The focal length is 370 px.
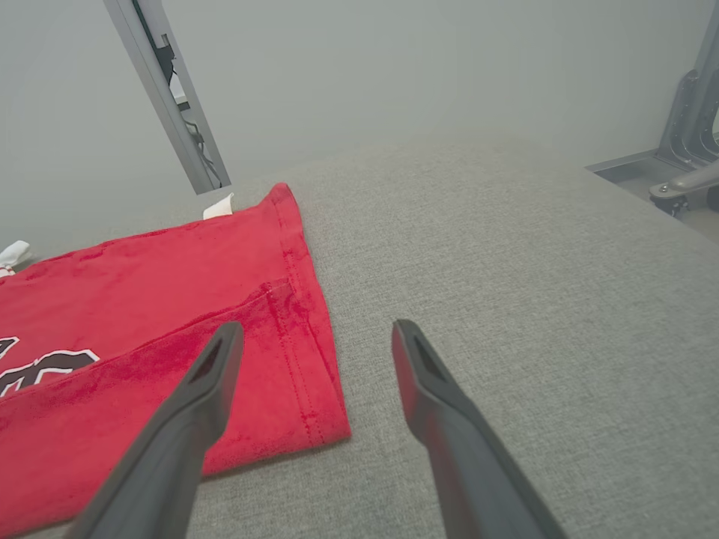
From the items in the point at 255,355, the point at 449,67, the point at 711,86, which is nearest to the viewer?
the point at 255,355

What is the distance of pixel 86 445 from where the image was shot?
14.8 cm

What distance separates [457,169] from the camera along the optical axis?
0.33 metres

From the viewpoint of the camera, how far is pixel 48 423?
0.16 meters

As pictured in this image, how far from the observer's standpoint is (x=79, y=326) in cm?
21.4

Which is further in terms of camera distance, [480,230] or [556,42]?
[556,42]

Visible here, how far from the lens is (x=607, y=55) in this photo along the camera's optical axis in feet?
2.38

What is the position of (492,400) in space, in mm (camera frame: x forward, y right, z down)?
(161, 56, 56)

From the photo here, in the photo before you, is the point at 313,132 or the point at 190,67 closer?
the point at 190,67

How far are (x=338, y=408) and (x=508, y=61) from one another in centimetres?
72.9

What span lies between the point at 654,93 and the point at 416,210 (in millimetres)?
790

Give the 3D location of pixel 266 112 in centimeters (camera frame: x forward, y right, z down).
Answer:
(63.5, -16.0, -26.8)

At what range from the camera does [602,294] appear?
20.3cm

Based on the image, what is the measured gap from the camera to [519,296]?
0.21m

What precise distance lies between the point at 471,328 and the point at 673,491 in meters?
0.09

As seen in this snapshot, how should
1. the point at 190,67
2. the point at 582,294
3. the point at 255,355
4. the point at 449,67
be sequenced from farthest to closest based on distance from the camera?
1. the point at 449,67
2. the point at 190,67
3. the point at 582,294
4. the point at 255,355

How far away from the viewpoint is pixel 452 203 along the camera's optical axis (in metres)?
0.28

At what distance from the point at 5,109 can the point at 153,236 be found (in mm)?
488

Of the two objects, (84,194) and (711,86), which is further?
(711,86)

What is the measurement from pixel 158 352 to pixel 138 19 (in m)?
0.57

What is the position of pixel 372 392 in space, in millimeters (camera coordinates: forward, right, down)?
(165, 6, 56)

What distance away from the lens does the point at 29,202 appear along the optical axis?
582mm

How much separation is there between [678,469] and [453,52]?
679 mm
